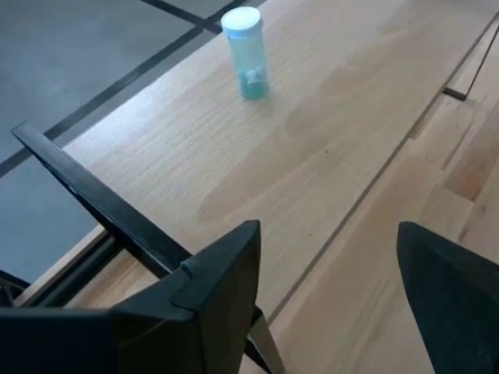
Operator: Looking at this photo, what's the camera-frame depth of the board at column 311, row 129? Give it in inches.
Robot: 10 inches
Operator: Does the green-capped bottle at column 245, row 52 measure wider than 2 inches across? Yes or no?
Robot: no
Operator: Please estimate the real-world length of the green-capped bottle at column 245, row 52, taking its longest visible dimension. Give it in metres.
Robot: 0.07 metres
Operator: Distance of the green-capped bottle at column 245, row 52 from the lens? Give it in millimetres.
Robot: 250 millimetres
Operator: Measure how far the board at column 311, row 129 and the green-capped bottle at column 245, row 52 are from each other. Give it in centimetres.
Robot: 7 centimetres
